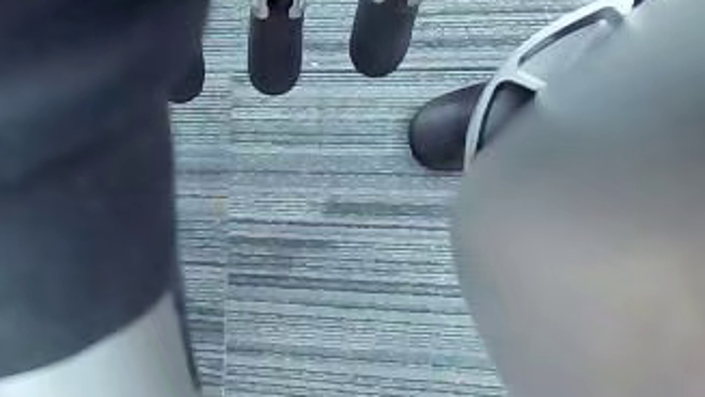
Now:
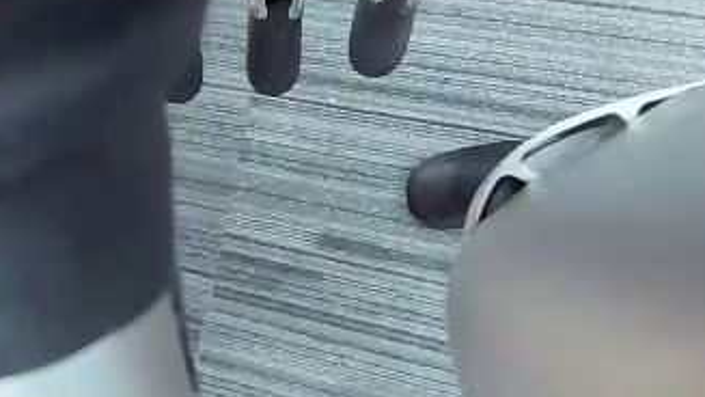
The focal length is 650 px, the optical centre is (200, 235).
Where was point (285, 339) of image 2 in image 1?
[310, 315]
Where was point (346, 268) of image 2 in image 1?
[357, 232]
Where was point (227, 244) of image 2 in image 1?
[234, 230]
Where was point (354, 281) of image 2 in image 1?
[369, 243]
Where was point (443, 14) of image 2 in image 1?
out of view
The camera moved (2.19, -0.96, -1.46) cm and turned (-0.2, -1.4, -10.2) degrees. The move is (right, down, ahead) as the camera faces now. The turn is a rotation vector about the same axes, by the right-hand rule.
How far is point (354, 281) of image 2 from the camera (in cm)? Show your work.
Same point in image 1: (369, 243)
Lens distortion: small
With the camera's turn undone = (369, 243) rotated by (0.2, 1.4, 10.2) degrees = (382, 272)
Disparity in x = 382 - 354 = 28 px
Pixels from centre = 382 - 200 = 182 px
Depth = (focal length × move right - pixels from centre × move ahead) / disparity = (650 × 2.19 - 182 × (-1.46)) / 28 = (1423.5 - (-265.72)) / 28 = 1689.22 / 28 = 60.3 cm
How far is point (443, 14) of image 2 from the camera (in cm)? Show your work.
Same point in image 1: out of view, so can't triangulate
Depth by eye ≈ 58.7 cm
